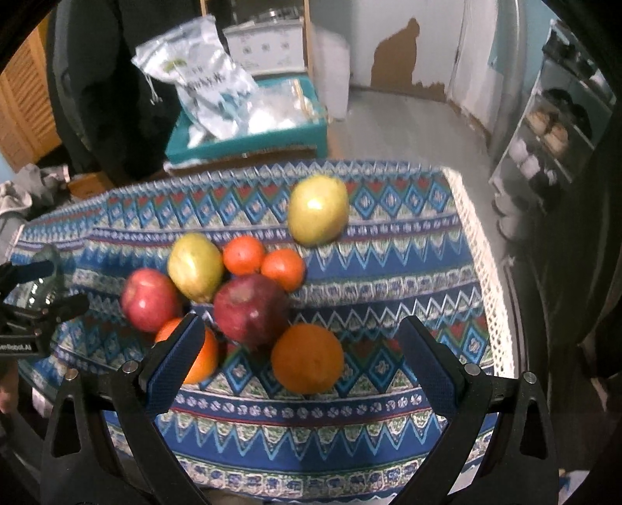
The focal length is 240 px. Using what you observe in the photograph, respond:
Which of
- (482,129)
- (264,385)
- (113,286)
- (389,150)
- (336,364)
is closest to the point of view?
(336,364)

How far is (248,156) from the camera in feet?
1.526

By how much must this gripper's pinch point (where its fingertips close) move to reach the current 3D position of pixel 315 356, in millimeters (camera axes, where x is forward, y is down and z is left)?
(49, 48, -10)

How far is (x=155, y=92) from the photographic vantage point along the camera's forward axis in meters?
0.391

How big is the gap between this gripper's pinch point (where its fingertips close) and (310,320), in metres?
0.122

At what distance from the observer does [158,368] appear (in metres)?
0.066

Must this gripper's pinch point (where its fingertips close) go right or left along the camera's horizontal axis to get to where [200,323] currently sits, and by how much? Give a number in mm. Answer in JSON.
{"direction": "left", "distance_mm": 49}

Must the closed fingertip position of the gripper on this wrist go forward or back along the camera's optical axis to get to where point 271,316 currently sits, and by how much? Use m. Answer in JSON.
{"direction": "forward", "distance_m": 0.062}

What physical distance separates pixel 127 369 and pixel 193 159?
483mm

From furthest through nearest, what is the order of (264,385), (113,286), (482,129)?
(482,129) → (113,286) → (264,385)

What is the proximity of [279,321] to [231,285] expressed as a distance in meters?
0.054

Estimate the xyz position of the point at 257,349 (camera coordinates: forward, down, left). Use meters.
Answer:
(0.232, 0.102, 0.045)

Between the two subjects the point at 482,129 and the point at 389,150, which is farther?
the point at 482,129

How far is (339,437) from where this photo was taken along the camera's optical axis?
0.171m

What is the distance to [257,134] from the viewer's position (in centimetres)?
42.4

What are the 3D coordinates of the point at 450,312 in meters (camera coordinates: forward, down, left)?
(0.219, 0.066, -0.163)

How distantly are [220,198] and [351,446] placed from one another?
0.334 m

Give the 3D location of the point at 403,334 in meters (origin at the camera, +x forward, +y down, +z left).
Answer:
(0.101, 0.039, -0.048)

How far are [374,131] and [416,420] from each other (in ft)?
3.728

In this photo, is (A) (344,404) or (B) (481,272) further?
(B) (481,272)

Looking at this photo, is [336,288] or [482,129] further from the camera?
[482,129]

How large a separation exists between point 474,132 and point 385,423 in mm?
1567

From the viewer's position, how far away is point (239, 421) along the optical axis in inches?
7.23

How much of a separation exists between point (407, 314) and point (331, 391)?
11.1 centimetres

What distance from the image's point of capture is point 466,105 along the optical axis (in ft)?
3.523

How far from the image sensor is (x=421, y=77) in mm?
1121

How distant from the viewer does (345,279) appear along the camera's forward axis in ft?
0.868
